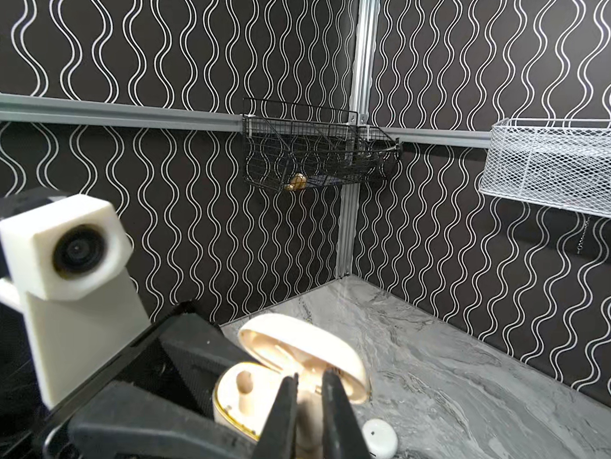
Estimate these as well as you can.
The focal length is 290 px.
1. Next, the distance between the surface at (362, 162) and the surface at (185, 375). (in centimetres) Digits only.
67.8
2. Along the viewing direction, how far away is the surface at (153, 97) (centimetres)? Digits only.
49.1
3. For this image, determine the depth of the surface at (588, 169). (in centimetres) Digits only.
39.6
